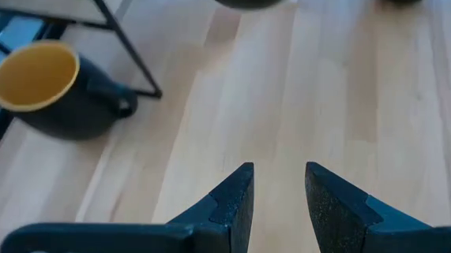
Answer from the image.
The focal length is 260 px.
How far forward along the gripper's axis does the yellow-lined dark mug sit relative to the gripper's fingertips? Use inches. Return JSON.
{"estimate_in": 6}
